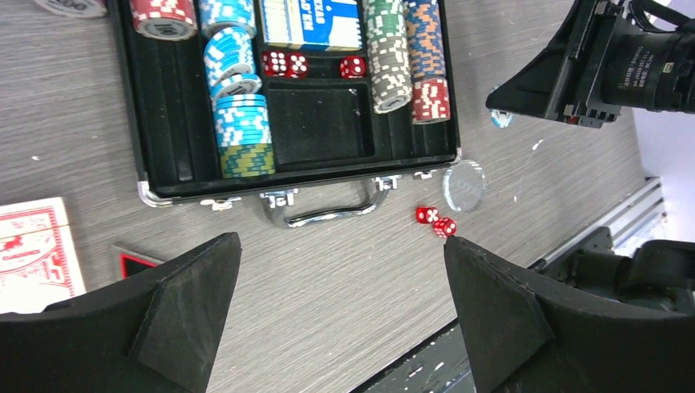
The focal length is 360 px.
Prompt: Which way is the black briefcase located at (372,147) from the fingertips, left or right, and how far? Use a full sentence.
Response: The arm's lateral step to align the jaws with the black briefcase located at (372,147) is 2.7 centimetres to the right.

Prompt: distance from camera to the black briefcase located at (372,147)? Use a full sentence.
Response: From the lens, the black briefcase located at (372,147) is about 33.6 centimetres away.

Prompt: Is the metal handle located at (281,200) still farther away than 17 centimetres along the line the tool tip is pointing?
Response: no

